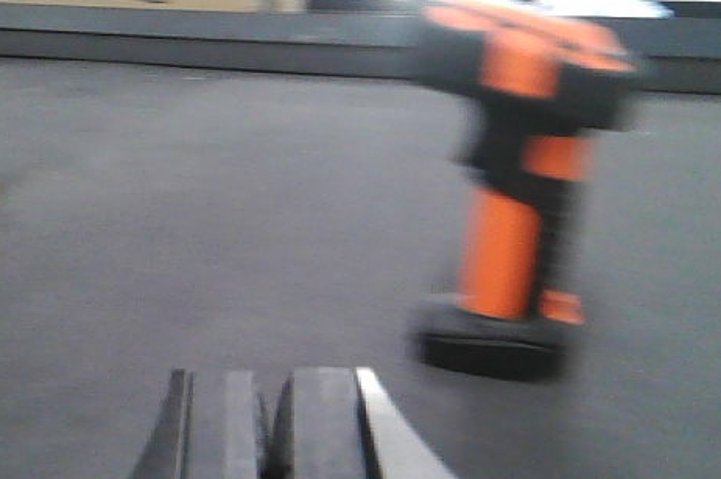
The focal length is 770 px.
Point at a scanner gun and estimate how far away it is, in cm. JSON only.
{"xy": [524, 190], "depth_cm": 33.9}
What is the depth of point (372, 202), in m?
0.575
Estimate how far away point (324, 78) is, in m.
0.948
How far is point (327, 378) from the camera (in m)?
0.108
